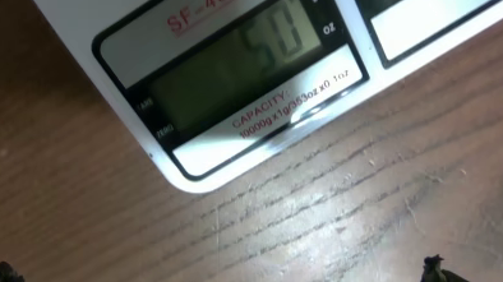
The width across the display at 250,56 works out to 2.0 cm.
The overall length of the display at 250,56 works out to 5.2 cm.
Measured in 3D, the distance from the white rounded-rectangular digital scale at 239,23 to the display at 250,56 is 1.0 cm.
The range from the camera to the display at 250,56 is 12.6 cm.
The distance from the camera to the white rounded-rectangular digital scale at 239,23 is 12.2 cm.
